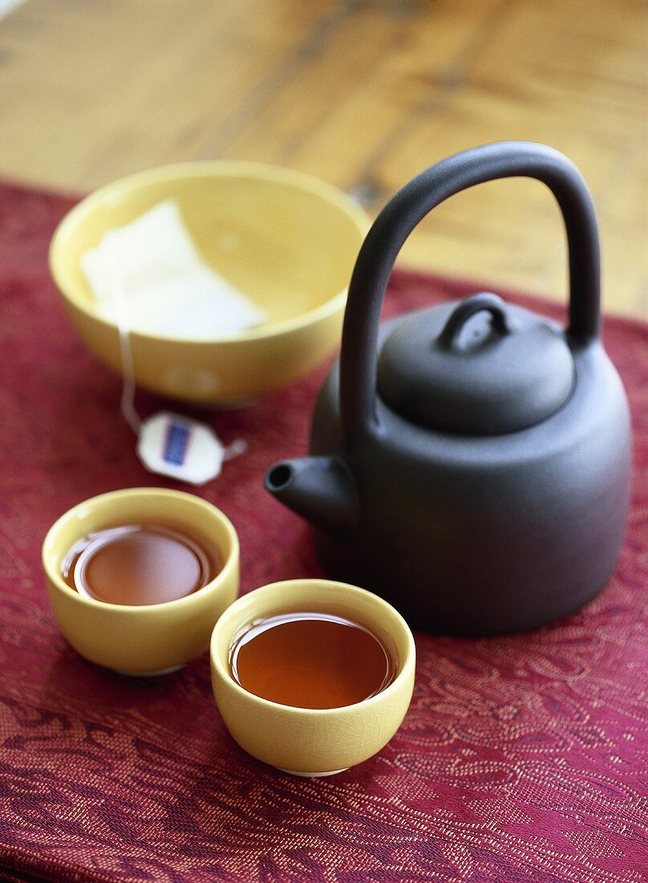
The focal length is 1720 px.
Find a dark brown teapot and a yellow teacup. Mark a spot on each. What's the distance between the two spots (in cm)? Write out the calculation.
Dark brown teapot: pixel (470, 432), depth ≈ 58.7 cm
Yellow teacup: pixel (313, 726), depth ≈ 53.2 cm
Offset in the image plane ≈ 10.5 cm
Depth offset = 58.7 - 53.2 = 5.5 cm
Total distance = √(offset in the image plane² + depth offset²) = √(10.5² + 5.5²) = 11.9 cm
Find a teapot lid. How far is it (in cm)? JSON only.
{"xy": [476, 367], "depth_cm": 58.7}
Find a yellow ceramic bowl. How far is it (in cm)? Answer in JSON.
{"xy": [242, 246], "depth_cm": 78.1}
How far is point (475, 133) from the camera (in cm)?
96.3
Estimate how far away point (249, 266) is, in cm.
77.8
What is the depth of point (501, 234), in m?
0.864
